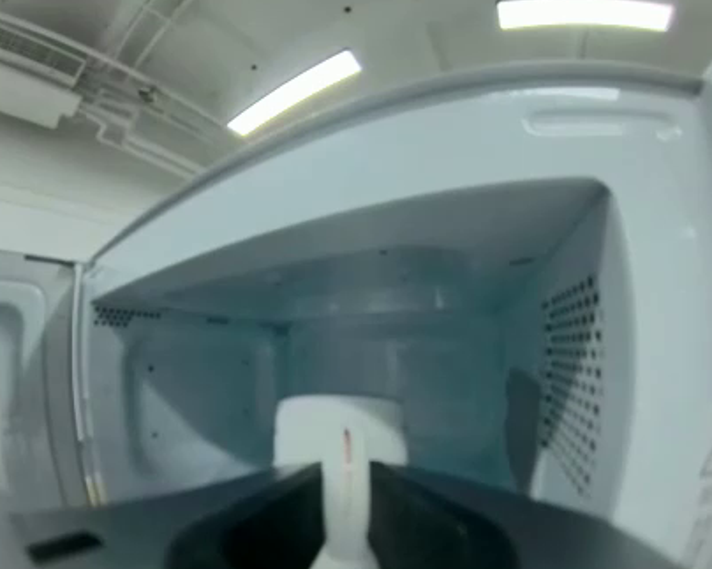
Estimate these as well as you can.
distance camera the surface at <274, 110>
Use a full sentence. Along the camera's viewing axis, the surface at <274, 110> is 204.4 centimeters out.
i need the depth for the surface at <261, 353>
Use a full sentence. From where the picture was taken, the surface at <261, 353> is about 33.4 centimeters away.
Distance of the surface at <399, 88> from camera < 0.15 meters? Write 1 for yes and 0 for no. 1
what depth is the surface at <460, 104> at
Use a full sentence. From where the picture was taken, the surface at <460, 104> is about 6.1 centimeters away.
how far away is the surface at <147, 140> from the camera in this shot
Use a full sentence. From where the picture was taken, the surface at <147, 140> is about 212.2 centimeters away.
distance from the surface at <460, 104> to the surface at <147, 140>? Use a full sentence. The real-world distance between the surface at <460, 104> and the surface at <147, 140> is approximately 325.2 centimeters.
